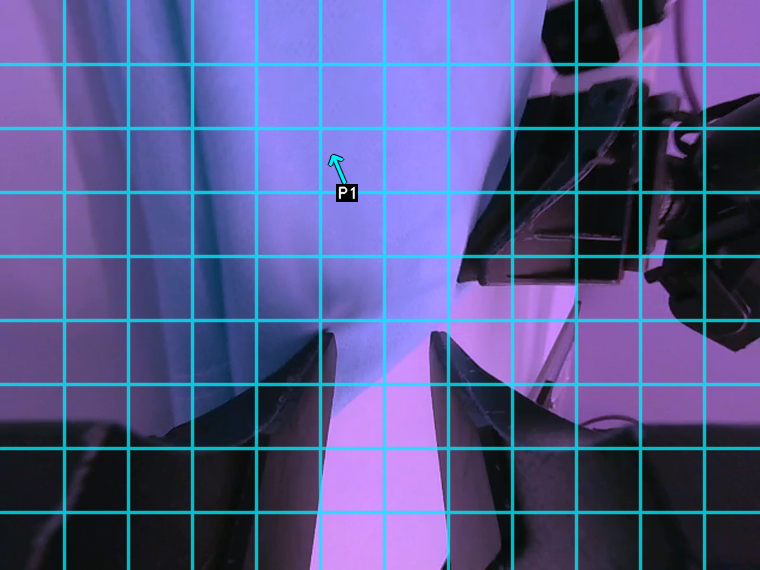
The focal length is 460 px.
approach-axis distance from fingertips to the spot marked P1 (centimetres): 3.2
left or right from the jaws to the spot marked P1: left
